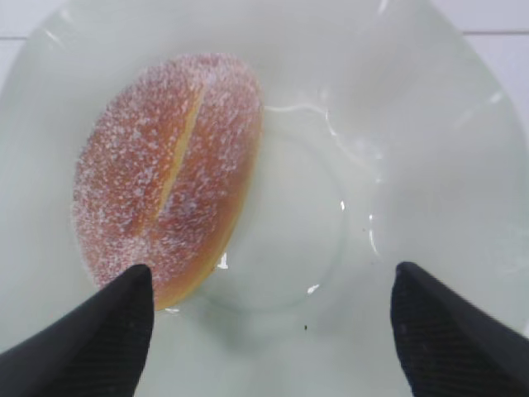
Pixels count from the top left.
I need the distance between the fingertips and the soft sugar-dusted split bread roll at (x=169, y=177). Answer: Close to 59 millimetres.
